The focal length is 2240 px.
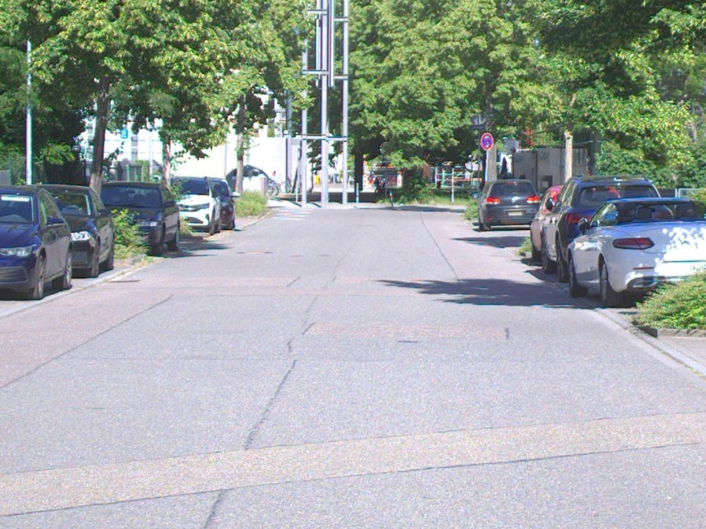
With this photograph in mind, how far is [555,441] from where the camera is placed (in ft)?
44.8

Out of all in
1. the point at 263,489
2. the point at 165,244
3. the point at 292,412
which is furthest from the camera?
the point at 165,244

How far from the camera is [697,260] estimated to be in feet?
90.0

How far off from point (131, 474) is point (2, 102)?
43.2 meters

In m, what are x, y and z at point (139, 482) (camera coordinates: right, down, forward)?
(-1.10, 1.12, 11.63)

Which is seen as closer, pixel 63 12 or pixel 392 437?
pixel 392 437

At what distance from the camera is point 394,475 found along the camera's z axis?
38.9 feet

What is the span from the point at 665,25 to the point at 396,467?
43.2 ft

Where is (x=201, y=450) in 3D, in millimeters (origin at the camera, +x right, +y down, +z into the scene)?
(-880, 1075, 13142)

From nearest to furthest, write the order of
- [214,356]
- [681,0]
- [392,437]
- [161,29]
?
[392,437] < [214,356] < [681,0] < [161,29]

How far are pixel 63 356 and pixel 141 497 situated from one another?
9.18 meters

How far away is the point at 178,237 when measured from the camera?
147 feet

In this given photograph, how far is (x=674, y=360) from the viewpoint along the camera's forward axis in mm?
20500

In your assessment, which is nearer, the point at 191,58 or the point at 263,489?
the point at 263,489

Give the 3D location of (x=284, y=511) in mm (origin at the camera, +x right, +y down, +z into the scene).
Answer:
(-325, 1161, 10635)

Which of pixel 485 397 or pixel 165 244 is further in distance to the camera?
pixel 165 244

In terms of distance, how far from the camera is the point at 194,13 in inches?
1520

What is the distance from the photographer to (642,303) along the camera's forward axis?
2892cm

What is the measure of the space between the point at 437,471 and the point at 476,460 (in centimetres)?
56

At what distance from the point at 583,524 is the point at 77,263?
68.3ft

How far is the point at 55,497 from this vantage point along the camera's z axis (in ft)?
36.3

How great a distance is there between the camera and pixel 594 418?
15076 millimetres

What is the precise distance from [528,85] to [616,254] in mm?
49331
